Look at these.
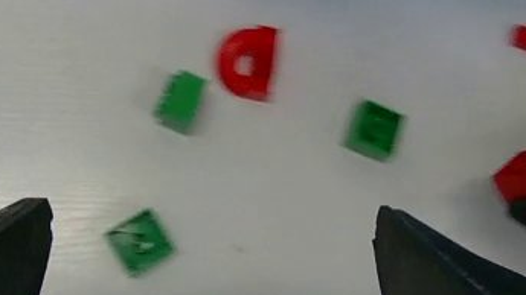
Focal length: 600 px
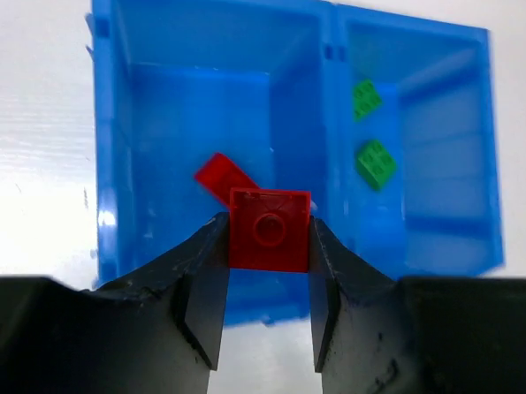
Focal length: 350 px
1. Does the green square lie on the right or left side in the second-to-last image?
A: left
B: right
A
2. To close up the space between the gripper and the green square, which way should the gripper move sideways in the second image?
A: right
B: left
A
